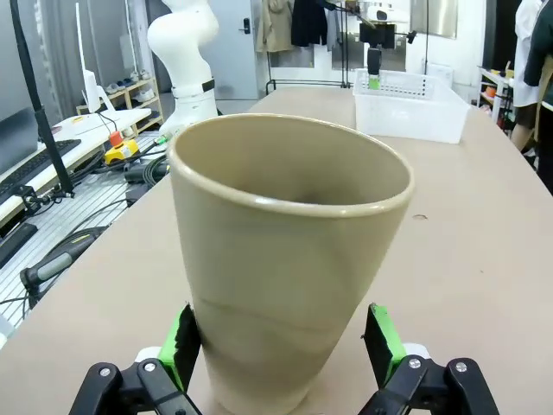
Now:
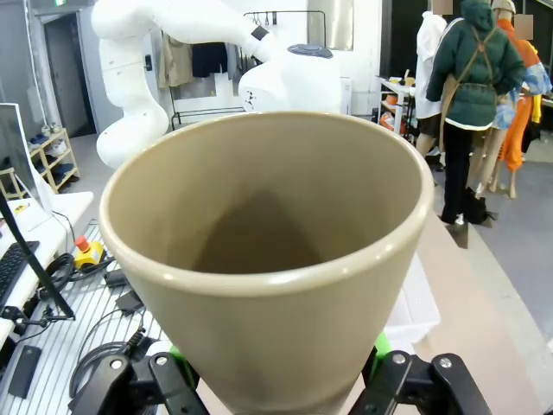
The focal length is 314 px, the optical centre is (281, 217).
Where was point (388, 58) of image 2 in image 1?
[491, 51]
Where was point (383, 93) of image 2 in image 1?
[483, 84]
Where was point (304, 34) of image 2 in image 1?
[408, 15]
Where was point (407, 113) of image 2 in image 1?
[505, 106]
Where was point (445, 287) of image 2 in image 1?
[522, 217]
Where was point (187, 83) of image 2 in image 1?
[285, 50]
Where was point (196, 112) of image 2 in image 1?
[292, 81]
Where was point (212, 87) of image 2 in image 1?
[310, 58]
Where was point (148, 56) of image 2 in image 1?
[246, 19]
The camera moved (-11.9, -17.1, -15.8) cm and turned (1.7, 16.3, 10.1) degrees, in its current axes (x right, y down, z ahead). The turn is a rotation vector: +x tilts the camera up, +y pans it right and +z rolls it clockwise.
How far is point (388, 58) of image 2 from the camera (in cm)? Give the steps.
In image 1: (491, 51)
Lens distortion: too large to triangulate
Depth ≈ 360.3 cm
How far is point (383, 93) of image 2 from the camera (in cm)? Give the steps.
In image 1: (483, 84)
Lens distortion: too large to triangulate
Depth ≈ 317.7 cm
